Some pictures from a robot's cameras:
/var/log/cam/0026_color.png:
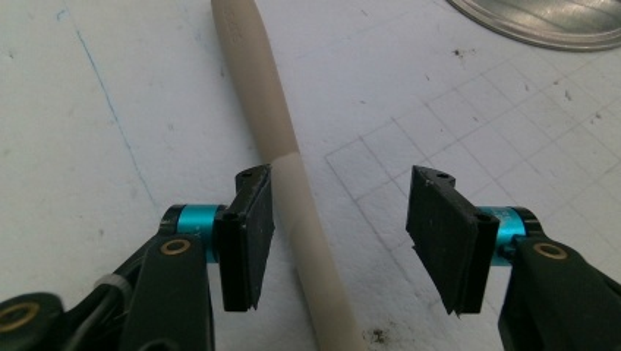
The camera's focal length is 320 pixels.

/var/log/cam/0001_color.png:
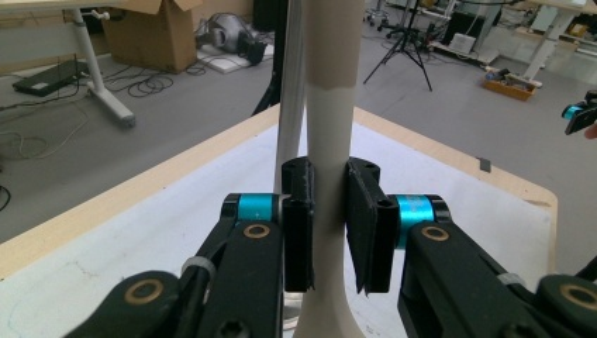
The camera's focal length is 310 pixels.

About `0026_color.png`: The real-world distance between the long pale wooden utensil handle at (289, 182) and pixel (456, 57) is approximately 5 inches.
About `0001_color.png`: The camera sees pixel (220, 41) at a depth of 94 inches.
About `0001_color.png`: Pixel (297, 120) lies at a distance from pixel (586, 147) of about 105 inches.
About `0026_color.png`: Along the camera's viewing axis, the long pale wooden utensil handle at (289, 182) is 4 inches out.
